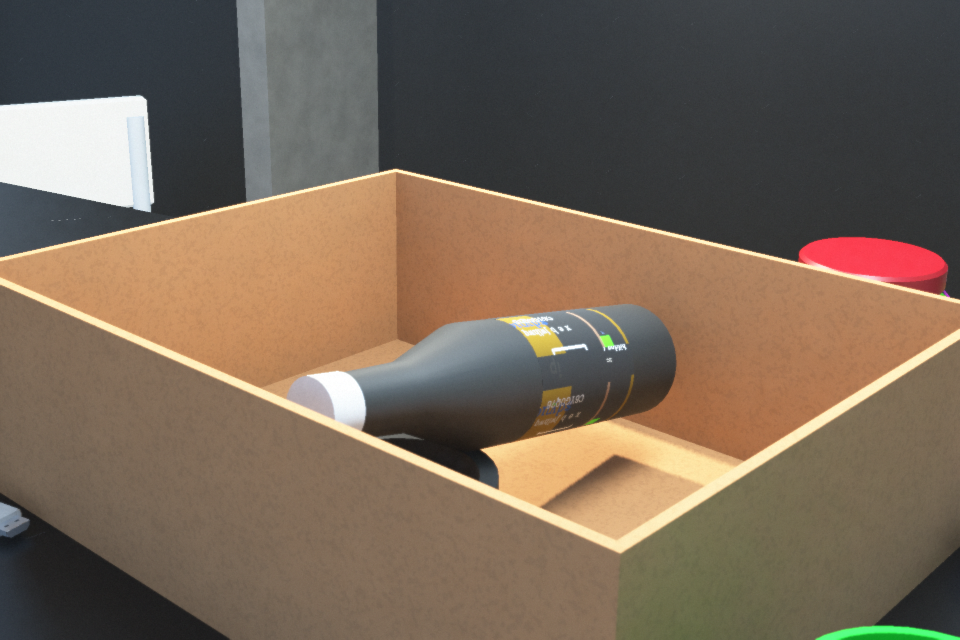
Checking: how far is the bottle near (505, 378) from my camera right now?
Approx. 0.57 m.
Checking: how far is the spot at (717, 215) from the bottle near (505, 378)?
Approx. 3.02 m.
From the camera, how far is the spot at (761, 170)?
Approx. 3.42 m.
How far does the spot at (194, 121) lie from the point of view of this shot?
Approx. 3.85 m.
